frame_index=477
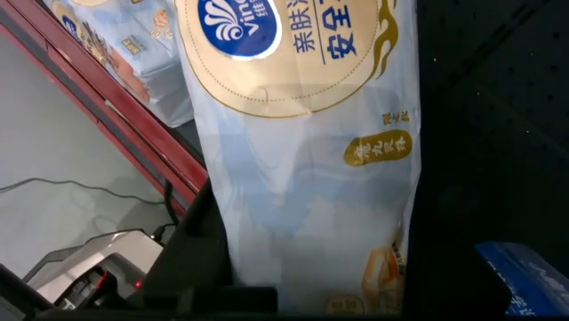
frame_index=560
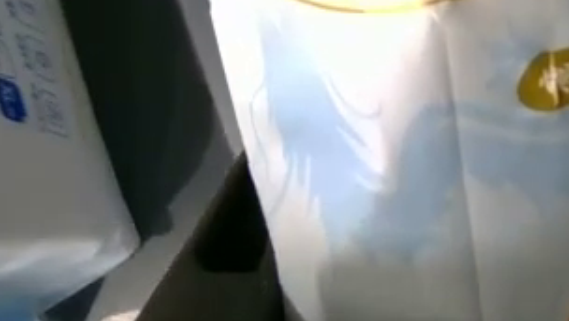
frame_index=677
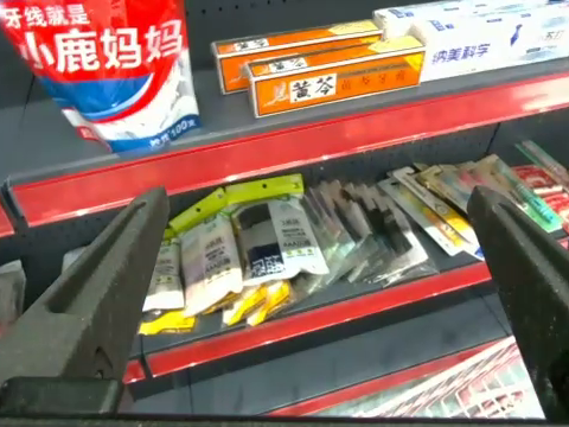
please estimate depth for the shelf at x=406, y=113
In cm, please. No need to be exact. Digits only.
41

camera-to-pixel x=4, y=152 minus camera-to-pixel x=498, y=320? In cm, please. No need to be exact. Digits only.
-67

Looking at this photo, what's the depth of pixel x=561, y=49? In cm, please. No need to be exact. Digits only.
46

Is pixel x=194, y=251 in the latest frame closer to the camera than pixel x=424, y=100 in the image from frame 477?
no

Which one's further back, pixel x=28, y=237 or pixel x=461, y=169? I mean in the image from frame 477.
pixel x=28, y=237

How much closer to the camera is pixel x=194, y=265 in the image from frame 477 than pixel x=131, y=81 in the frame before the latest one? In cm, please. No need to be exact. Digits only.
13

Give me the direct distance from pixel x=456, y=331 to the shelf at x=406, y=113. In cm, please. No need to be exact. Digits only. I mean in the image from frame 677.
83

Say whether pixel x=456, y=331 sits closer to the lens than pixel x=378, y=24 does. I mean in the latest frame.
no

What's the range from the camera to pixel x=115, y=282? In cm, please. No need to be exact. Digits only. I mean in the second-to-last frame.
19

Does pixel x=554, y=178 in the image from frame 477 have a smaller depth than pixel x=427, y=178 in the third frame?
yes

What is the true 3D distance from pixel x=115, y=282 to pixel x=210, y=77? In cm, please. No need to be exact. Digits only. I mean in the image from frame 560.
7

